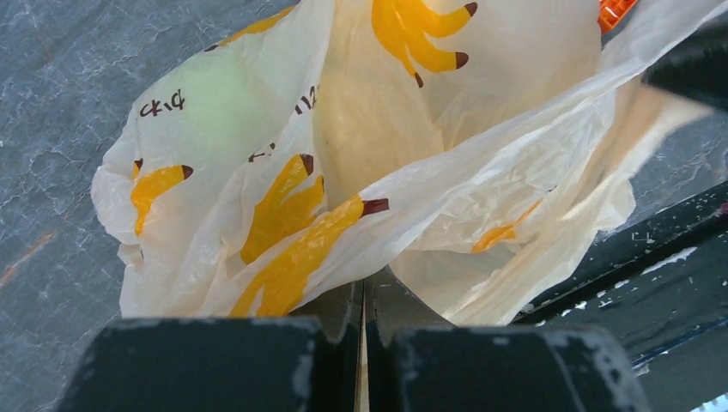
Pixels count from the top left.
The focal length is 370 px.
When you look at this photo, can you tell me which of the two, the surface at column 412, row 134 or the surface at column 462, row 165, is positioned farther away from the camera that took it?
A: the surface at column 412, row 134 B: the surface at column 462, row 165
A

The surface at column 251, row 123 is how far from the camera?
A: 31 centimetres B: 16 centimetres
B

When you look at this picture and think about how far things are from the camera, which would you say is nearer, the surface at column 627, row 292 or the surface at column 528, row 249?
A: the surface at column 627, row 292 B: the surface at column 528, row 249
B

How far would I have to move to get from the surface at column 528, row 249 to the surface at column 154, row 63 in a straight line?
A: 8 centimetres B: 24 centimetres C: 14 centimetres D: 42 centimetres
B

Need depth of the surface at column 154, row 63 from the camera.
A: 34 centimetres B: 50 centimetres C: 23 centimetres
C

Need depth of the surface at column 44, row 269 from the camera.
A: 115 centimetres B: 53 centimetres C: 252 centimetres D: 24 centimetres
D

